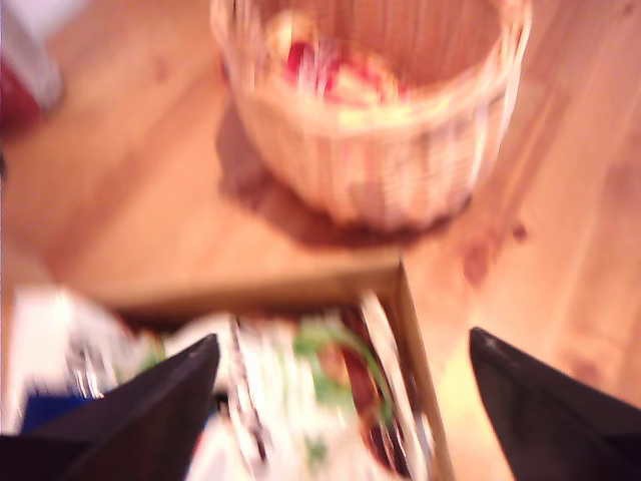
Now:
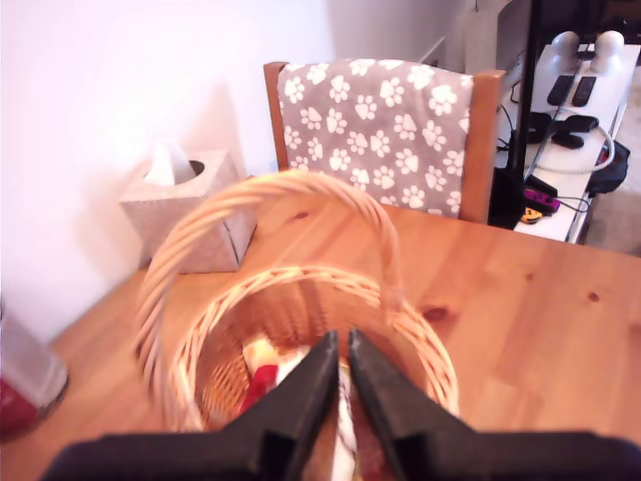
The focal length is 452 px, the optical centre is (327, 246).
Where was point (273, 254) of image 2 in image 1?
out of view
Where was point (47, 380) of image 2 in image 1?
[45, 78]
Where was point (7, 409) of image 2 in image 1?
[7, 97]
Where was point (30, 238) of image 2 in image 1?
out of view
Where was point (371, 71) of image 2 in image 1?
out of view
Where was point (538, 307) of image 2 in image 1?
[566, 24]
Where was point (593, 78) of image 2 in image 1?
out of view
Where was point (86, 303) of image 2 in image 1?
[67, 12]
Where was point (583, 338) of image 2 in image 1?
[607, 51]
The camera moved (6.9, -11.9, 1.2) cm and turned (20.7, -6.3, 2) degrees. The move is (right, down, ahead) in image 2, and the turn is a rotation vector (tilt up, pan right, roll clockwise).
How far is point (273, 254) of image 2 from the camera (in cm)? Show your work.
Match in image 1: out of view, so can't triangulate
Depth by eye ~ 58.8 cm
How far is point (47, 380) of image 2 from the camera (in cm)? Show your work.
Match in image 1: (45, 78)
Lens distortion: small
Without the rotation = (45, 78) rotated by (-20.7, 6.3, -2) degrees = (121, 261)
Shift in y = 261 - 380 = -119 px
Pixels from centre = 261 - 246 = 15 px
Depth = (focal length * move down - pixels from centre * move ahead) / shift = (452 * (-11.9) - 15 * 1.2) / (-119) = (-5378.8 - 18) / (-119) = -5396.8 / (-119) = 45.4 cm
